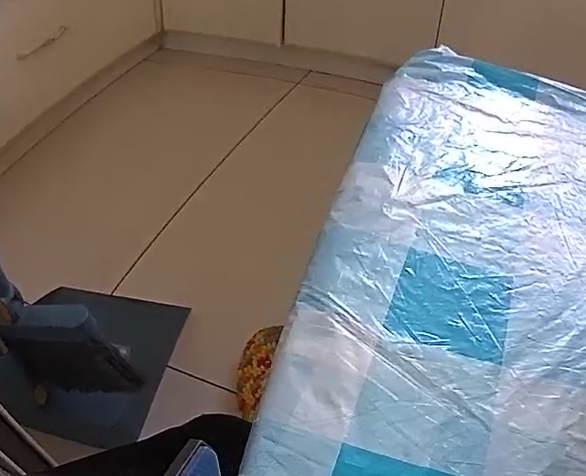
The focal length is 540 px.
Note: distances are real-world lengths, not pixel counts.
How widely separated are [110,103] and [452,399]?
122.9 centimetres

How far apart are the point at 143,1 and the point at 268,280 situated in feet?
2.895

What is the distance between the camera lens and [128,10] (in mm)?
1228

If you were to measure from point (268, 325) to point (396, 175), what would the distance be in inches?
19.62

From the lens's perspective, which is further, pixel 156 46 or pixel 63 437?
pixel 156 46

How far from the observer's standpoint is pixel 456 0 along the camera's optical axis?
39.70 inches

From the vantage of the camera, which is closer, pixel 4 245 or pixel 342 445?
pixel 342 445

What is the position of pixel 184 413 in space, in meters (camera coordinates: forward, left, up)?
(0.672, 0.149, -0.225)

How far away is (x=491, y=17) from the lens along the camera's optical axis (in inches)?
39.28

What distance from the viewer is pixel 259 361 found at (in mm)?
682

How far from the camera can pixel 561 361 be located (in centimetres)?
21.5

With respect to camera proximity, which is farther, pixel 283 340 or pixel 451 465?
pixel 283 340

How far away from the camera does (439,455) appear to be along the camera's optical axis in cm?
18.6

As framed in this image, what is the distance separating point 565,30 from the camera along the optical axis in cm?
93.3

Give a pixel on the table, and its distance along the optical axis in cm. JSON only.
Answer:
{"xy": [464, 346], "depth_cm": 22.3}

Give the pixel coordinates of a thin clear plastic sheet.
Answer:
(525, 190)

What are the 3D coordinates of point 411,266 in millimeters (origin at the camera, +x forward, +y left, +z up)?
(257, -58, -14)

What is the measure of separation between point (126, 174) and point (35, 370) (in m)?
0.567

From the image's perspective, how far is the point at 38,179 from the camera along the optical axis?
41.45 inches
